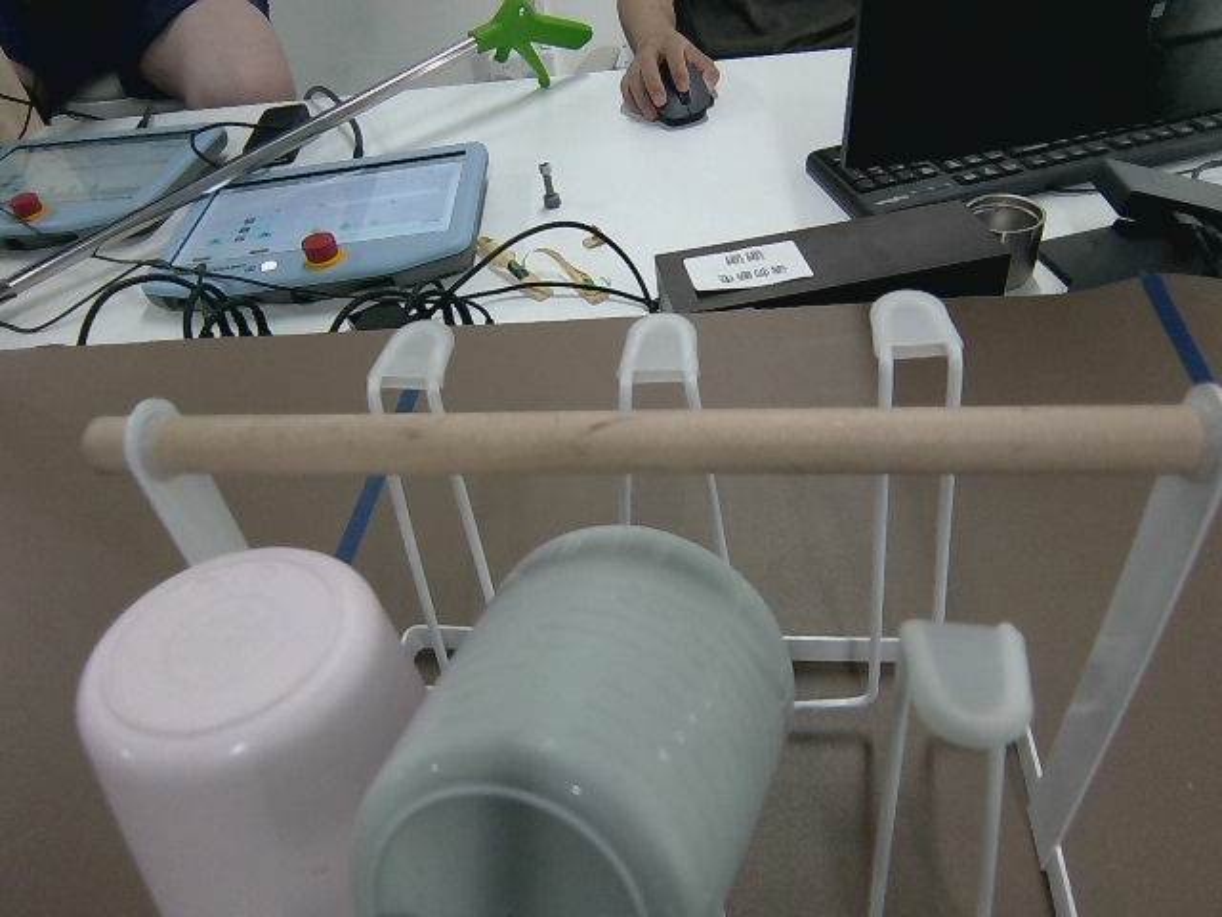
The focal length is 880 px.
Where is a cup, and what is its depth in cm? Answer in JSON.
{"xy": [583, 768], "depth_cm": 13.5}
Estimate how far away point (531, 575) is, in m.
0.18
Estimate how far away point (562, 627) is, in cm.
16.0
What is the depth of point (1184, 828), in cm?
27.6
